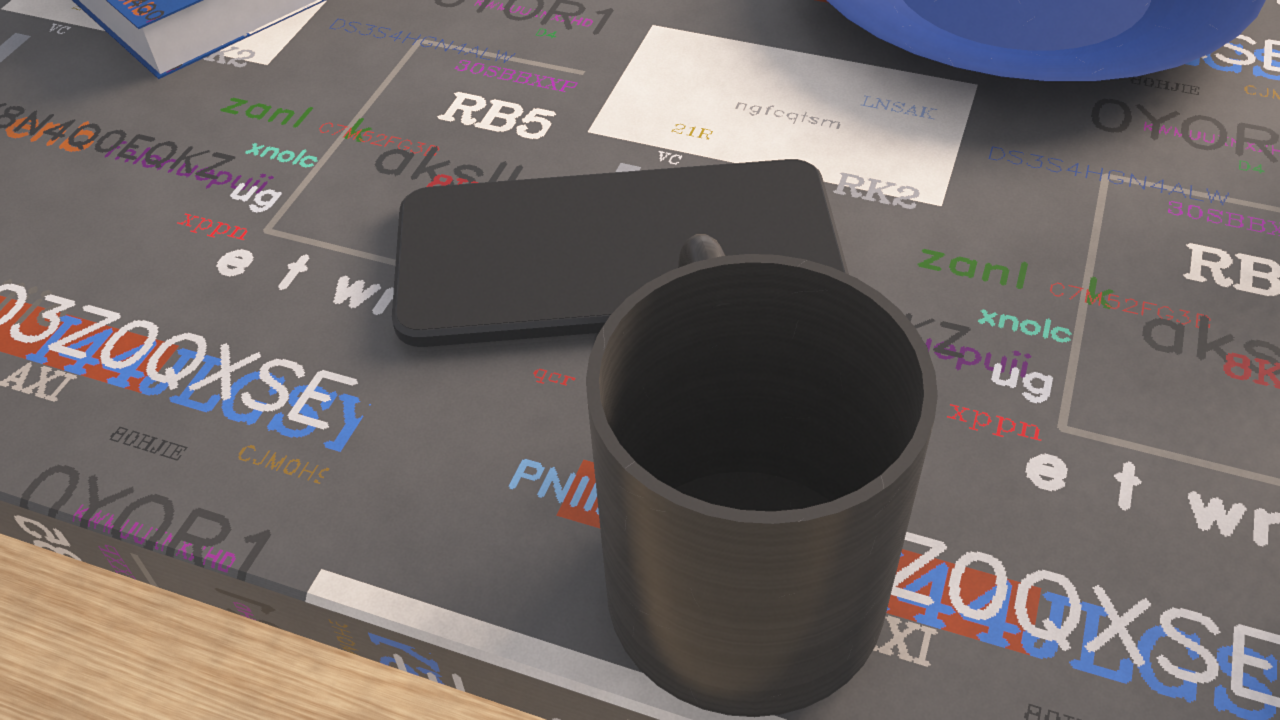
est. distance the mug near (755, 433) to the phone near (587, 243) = 4.4 inches
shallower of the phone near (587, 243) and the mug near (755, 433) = The mug
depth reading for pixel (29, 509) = 14.7 inches
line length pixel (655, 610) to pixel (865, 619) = 2.1 inches
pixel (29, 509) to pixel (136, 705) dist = 38.1 inches
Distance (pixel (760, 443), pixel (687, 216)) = 4.4 inches
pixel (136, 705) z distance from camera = 48.5 inches
